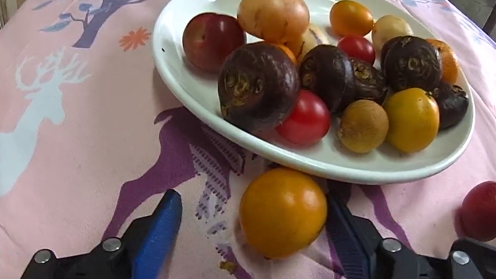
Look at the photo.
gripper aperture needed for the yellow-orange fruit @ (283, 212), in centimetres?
3.6
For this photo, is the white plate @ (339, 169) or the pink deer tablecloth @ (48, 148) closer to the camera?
white plate
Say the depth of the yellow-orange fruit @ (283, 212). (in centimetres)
9.1
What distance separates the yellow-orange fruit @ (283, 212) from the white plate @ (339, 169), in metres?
0.028
